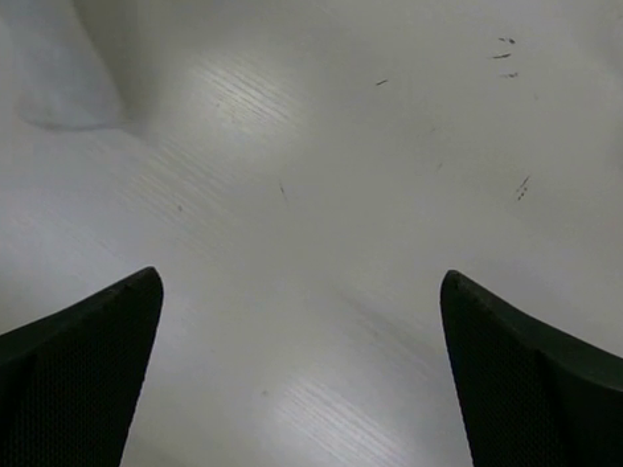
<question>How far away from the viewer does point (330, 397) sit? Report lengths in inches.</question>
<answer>14 inches</answer>
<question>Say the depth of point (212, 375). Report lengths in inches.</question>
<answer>14 inches</answer>
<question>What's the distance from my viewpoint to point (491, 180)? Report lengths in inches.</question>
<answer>13 inches</answer>
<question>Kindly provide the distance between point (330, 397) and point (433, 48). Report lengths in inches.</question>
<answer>10 inches</answer>
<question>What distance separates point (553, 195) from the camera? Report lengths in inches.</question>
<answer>13 inches</answer>
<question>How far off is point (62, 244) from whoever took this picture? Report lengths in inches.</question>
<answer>14 inches</answer>
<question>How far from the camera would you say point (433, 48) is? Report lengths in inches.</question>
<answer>13 inches</answer>
